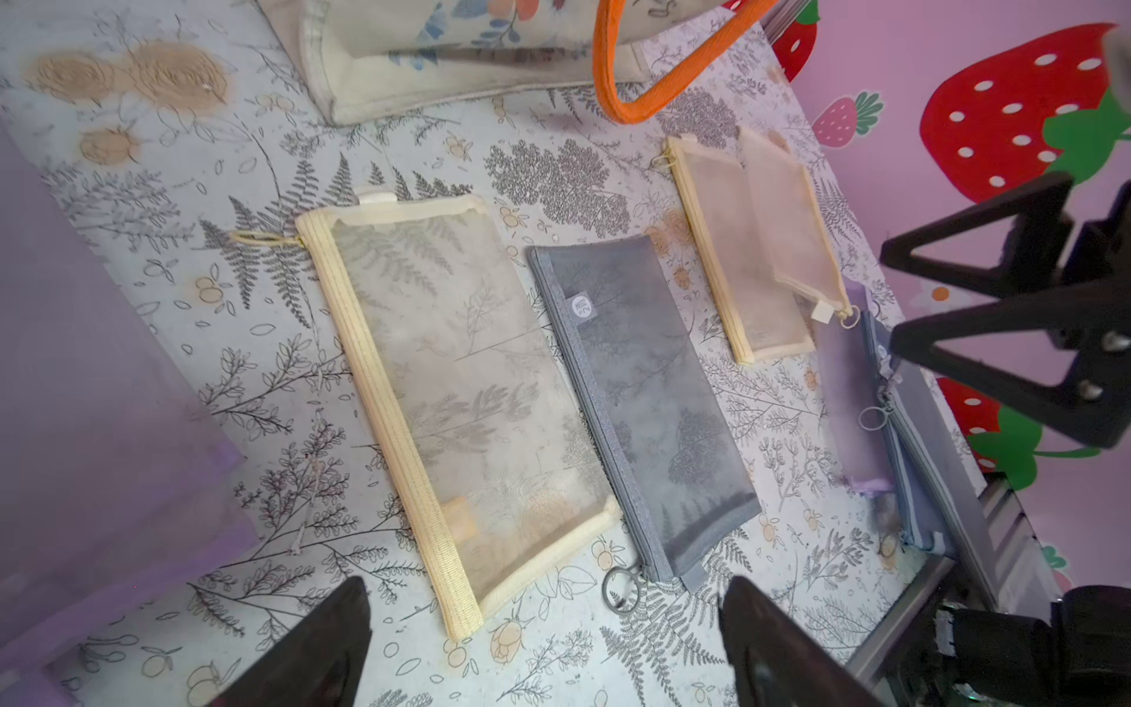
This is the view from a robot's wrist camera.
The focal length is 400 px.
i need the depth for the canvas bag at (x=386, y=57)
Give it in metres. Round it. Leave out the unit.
0.27
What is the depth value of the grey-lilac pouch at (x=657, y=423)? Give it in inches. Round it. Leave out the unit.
12
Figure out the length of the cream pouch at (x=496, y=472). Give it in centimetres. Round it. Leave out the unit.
23
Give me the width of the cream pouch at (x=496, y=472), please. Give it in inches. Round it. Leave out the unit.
5
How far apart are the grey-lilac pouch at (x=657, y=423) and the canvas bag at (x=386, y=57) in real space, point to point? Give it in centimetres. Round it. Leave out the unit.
30
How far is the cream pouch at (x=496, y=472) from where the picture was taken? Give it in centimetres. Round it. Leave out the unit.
23
